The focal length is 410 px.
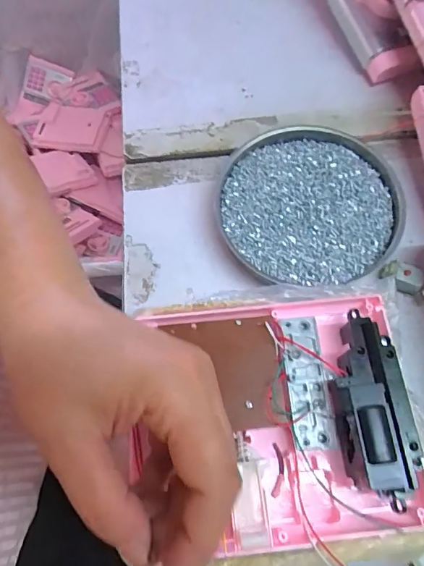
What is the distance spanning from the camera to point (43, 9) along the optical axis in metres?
0.95

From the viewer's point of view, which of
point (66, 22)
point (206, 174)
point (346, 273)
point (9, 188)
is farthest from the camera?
point (66, 22)

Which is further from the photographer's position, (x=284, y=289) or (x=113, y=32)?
(x=113, y=32)

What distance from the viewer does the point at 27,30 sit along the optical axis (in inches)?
39.57

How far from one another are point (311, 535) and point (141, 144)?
306 millimetres

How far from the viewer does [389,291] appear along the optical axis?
0.27 m

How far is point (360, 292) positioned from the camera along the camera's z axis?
26.5 cm

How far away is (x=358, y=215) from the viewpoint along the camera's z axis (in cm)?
30.9

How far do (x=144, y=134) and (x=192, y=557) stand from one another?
30.9 centimetres

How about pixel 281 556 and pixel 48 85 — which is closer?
pixel 281 556

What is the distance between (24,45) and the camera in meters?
1.05

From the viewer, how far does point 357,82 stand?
0.37 metres

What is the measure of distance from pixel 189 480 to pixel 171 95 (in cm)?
33.5

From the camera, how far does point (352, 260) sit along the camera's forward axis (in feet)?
0.97

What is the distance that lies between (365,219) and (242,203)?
0.301ft

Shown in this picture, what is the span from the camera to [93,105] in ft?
3.44

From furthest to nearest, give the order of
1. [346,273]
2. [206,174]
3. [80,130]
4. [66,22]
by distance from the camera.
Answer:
[66,22] → [80,130] → [206,174] → [346,273]

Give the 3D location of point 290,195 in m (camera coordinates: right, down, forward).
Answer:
(0.060, -0.067, 0.317)

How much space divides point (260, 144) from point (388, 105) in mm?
124

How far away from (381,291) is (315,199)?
0.09 m

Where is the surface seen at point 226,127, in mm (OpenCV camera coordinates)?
(13, -133, 355)

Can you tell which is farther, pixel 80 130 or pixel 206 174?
pixel 80 130

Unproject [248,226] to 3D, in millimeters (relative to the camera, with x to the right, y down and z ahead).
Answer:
(27, -43, 309)
